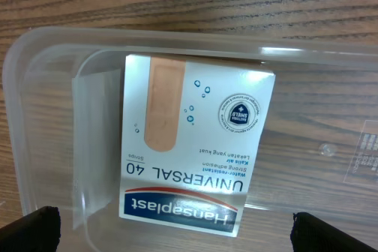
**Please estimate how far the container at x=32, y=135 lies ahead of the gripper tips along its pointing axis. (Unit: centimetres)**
10.8

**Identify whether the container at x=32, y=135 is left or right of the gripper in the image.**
left

